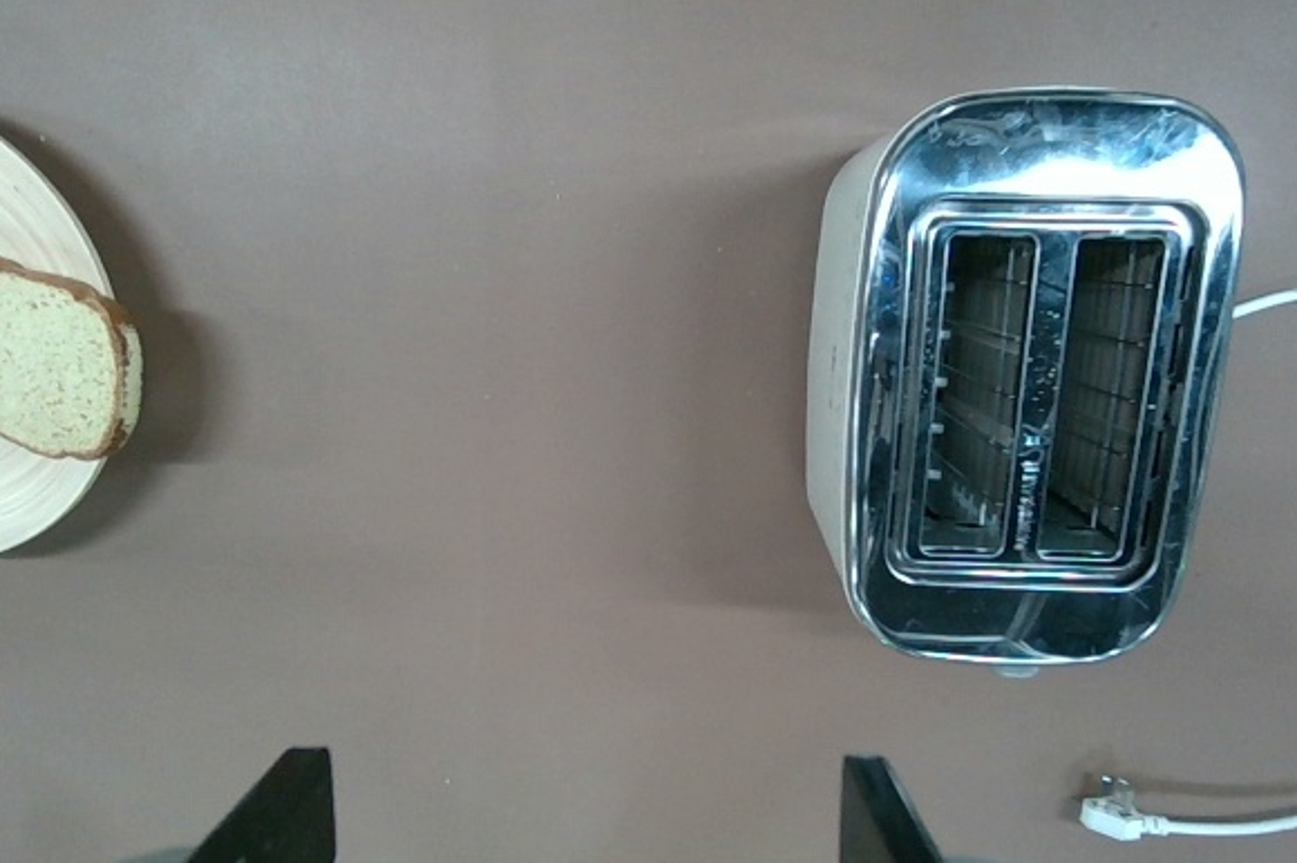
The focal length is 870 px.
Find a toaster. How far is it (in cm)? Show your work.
Pixel: (1038, 432)
Edge pixels: (983, 660), (1046, 91)
Size in the image = sqrt((1046 - 983)**2 + (660 - 91)**2) = 572 px
Real size ~ 24.4 cm
Depth = focal length * real size / size in the image = 870 * 24.4 / 572 = 37.1 cm
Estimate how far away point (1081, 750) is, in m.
0.602
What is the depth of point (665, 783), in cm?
62.4
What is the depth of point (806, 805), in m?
0.623
